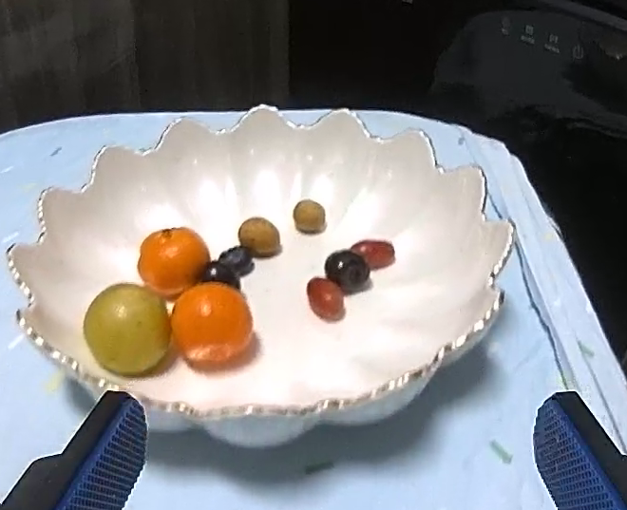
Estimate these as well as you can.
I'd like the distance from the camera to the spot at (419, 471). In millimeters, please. Approx. 270 mm
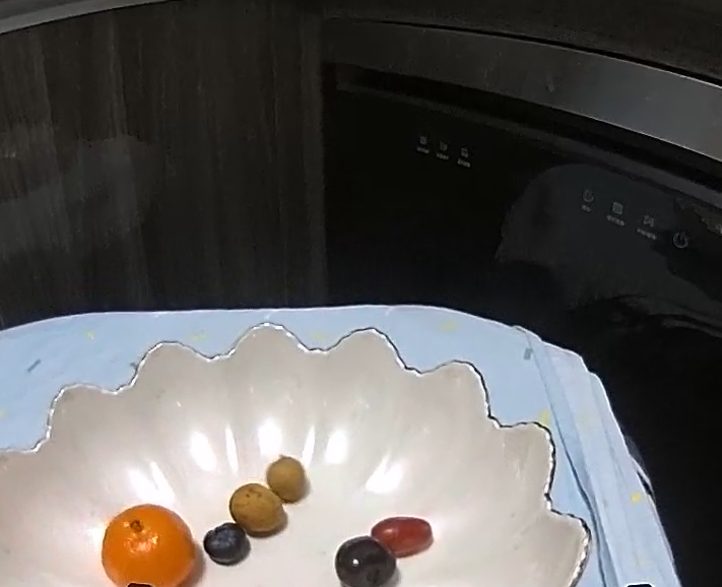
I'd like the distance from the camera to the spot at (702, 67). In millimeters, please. Approx. 350 mm
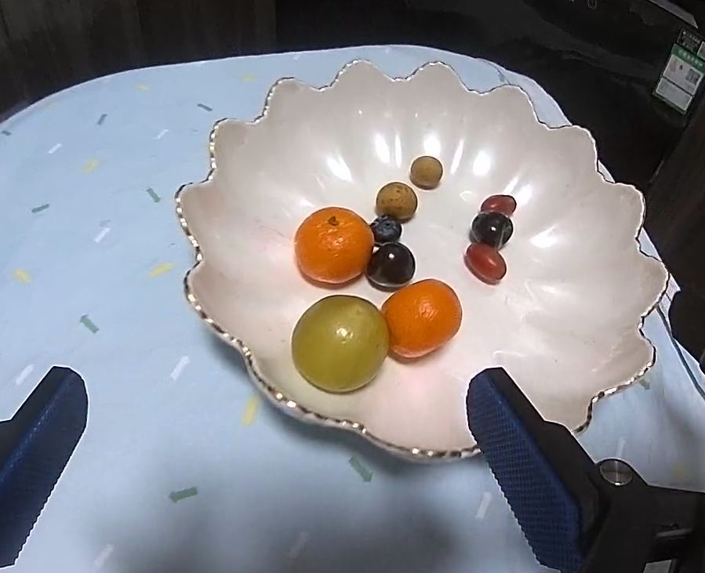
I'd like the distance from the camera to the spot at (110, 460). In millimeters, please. Approx. 221 mm
